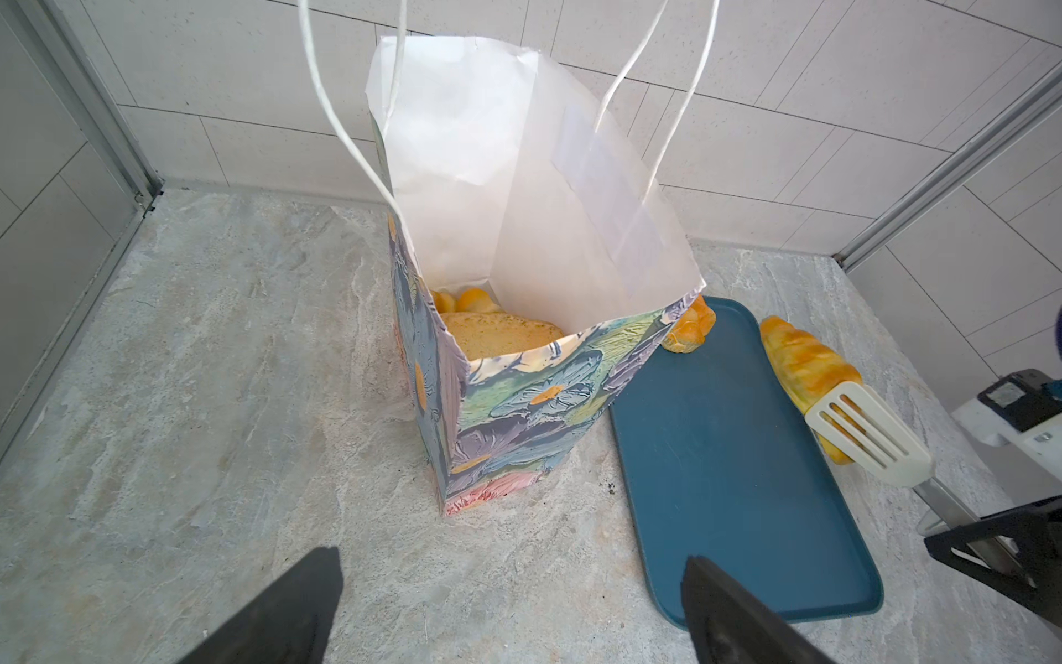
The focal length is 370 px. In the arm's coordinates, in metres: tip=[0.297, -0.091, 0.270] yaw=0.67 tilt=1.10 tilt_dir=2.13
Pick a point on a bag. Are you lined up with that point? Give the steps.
Bag: at (573, 211)
Going straight down, the gripper lands at: (440, 617)
Error right in the image ~ 0.061 m
Error up in the image ~ 0.230 m
Image right, in the arm's axes = (cos(yaw), sin(yaw)) = (cos(0.67), sin(0.67)) = (0.784, 0.621)
Image up, in the arm's axes = (-sin(yaw), cos(yaw)) = (-0.621, 0.784)
Move = error right * image right + error up * image up = 0.061 * (0.784, 0.621) + 0.230 * (-0.621, 0.784) = (-0.095, 0.218) m
Target = tip + move = (0.297, -0.091) + (-0.095, 0.218) = (0.202, 0.127) m
Distance to move = sqrt((-0.095)**2 + 0.218**2) = 0.238 m
Lined up (within 0.02 m)? 0.238 >= 0.02, so no
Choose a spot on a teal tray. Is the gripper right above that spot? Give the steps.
Teal tray: at (732, 487)
Going straight down, the gripper lands at: (440, 617)
Error right in the image ~ 0.316 m
Error up in the image ~ 0.112 m
Image right, in the arm's axes = (cos(yaw), sin(yaw)) = (cos(0.67), sin(0.67)) = (0.784, 0.621)
Image up, in the arm's axes = (-sin(yaw), cos(yaw)) = (-0.621, 0.784)
Move = error right * image right + error up * image up = 0.316 * (0.784, 0.621) + 0.112 * (-0.621, 0.784) = (0.178, 0.284) m
Target = tip + move = (0.297, -0.091) + (0.178, 0.284) = (0.475, 0.193) m
Distance to move = sqrt(0.178**2 + 0.284**2) = 0.335 m
Lined up (within 0.02 m)? 0.335 >= 0.02, so no
